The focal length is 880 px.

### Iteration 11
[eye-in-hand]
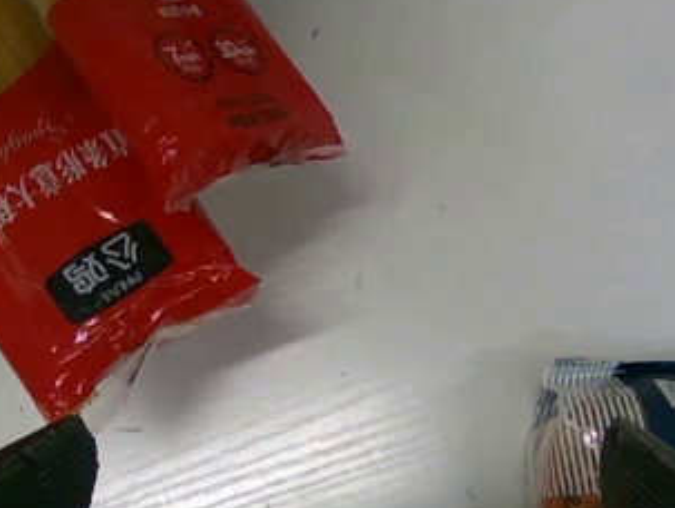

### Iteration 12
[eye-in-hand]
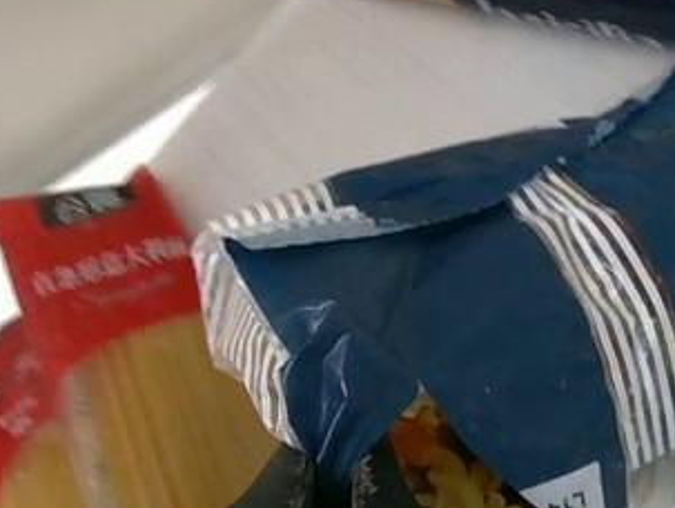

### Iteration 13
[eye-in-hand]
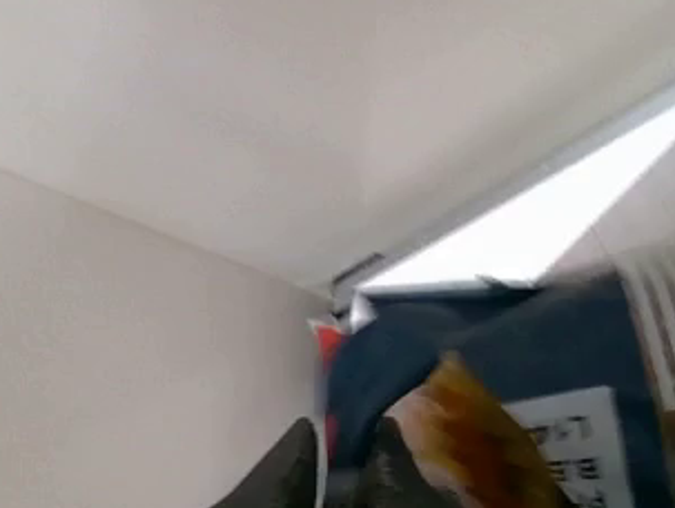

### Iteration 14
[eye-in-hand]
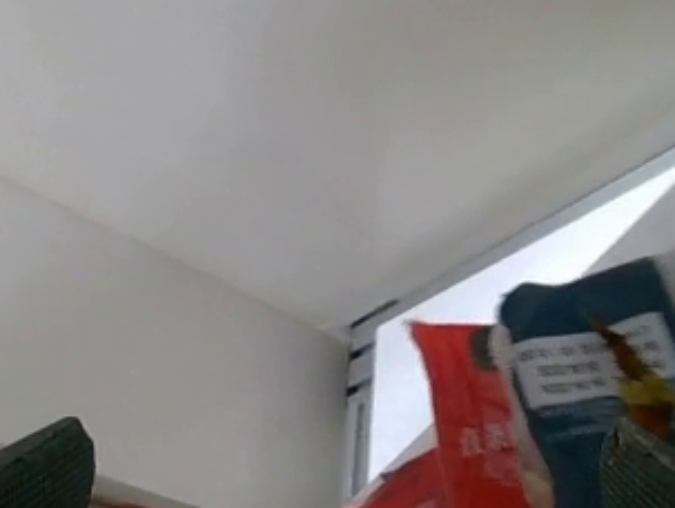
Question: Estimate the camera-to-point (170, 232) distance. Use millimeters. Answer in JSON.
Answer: {"answer_mm": 575}

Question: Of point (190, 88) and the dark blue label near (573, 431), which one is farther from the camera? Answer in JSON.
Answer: {"answer": "point (190, 88)"}

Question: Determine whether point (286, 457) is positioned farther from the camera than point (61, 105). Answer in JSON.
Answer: {"answer": true}

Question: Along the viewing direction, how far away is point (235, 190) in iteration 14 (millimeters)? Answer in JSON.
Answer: {"answer_mm": 542}

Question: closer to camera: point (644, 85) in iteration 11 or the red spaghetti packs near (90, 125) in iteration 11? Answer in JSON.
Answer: {"answer": "red spaghetti packs near (90, 125) in iteration 11"}

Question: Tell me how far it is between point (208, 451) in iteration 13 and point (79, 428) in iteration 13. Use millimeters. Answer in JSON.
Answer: {"answer_mm": 74}

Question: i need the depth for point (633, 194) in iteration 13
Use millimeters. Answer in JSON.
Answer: {"answer_mm": 259}

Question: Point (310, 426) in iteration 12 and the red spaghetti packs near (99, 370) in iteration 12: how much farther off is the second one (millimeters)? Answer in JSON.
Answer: {"answer_mm": 205}

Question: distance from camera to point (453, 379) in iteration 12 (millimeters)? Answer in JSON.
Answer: {"answer_mm": 121}

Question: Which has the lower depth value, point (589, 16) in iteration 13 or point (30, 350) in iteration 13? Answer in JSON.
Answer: {"answer": "point (589, 16) in iteration 13"}

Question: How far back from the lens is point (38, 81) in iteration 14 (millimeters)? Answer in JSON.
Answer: {"answer_mm": 480}

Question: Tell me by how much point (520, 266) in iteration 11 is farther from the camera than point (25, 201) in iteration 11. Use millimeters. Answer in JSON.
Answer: {"answer_mm": 84}

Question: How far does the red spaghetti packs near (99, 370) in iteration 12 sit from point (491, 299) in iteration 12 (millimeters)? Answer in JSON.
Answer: {"answer_mm": 228}

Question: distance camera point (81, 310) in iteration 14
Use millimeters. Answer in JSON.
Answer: {"answer_mm": 540}

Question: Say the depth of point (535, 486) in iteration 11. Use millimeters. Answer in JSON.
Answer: {"answer_mm": 327}

